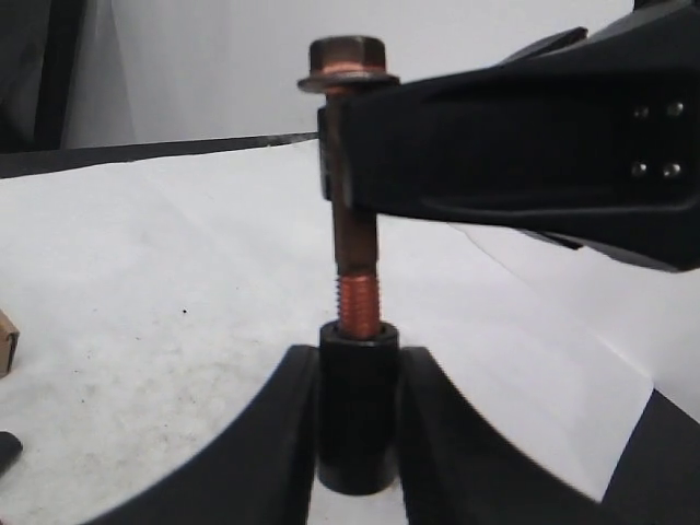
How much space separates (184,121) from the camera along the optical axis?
1177 millimetres

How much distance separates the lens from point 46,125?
4.917 ft

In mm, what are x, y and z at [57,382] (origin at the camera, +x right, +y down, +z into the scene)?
(-205, 100, 381)

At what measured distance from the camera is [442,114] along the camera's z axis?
0.339 feet

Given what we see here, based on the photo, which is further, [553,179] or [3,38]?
[3,38]

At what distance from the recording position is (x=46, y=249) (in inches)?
18.61

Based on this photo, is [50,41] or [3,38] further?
[3,38]

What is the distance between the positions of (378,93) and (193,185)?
575 millimetres

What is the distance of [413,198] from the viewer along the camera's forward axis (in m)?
0.104

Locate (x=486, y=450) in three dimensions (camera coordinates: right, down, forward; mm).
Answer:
(19, 30, 76)

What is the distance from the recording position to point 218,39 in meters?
1.038

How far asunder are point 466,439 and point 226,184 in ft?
2.055

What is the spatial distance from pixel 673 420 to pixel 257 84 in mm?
835

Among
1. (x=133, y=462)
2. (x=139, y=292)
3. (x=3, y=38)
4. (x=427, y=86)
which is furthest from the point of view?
(x=3, y=38)

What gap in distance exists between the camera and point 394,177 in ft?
0.337

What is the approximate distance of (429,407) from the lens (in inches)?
3.49

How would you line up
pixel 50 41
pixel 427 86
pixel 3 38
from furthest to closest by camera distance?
1. pixel 3 38
2. pixel 50 41
3. pixel 427 86

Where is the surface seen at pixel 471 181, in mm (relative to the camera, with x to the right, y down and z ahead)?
(24, -11, 107)

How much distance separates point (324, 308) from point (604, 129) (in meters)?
0.462

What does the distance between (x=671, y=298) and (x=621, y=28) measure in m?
0.691

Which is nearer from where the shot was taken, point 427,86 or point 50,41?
point 427,86

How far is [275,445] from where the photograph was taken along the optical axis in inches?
3.02

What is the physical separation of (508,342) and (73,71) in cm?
129.4
